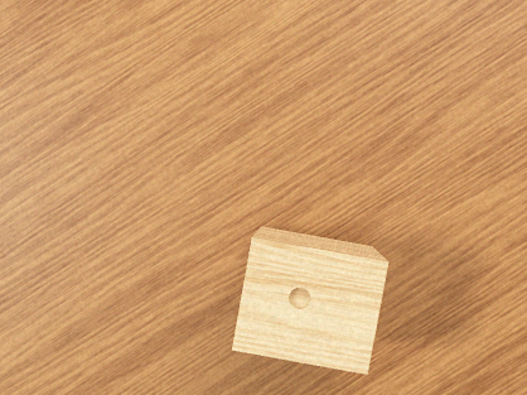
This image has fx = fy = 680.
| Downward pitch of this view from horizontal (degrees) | 86 deg |
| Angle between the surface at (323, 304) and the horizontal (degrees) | 0 deg |
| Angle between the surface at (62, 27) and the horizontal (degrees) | 0 deg |
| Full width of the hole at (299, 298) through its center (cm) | 1 cm |
